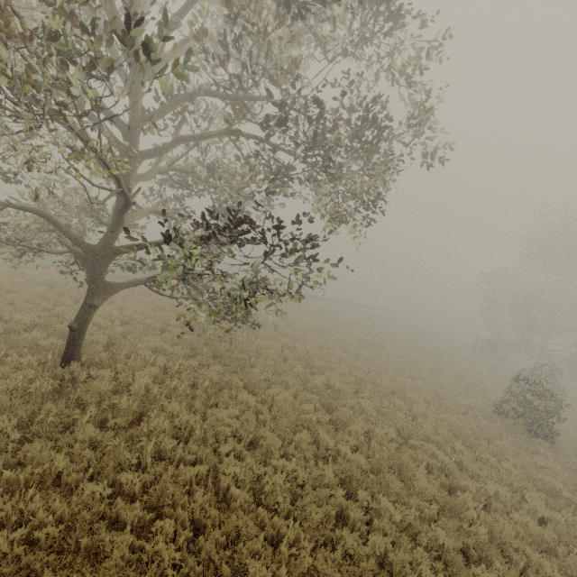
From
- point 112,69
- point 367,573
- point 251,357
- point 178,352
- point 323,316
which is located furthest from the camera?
point 323,316

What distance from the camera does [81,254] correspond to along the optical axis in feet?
27.1

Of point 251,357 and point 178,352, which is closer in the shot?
point 178,352

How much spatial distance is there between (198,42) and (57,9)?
3136 mm

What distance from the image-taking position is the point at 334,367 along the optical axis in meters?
15.1

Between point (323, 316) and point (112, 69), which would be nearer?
point (112, 69)

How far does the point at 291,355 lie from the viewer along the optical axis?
48.1 feet

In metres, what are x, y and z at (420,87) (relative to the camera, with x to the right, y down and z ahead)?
(3.48, -5.29, 7.61)

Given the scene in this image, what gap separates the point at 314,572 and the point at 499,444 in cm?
1062

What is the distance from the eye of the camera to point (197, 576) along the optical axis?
4.33 metres

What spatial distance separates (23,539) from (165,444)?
2480mm

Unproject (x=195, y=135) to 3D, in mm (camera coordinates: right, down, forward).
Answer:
(-2620, -4291, 8102)

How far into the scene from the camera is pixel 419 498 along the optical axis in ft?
24.4

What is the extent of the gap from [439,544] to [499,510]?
9.98 ft

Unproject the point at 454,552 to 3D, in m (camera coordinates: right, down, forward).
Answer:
(3.48, 5.51, 6.03)

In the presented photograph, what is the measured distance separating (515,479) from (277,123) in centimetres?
1328

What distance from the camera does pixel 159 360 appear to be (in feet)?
31.8

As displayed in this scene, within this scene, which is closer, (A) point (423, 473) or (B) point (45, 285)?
(A) point (423, 473)

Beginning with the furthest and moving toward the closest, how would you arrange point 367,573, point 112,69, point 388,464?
point 388,464 → point 367,573 → point 112,69

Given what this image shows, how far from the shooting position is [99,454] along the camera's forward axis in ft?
18.8

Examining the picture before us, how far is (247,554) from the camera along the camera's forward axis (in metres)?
4.54

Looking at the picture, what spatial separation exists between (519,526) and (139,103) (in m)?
14.5

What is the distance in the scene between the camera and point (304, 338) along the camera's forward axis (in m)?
19.1
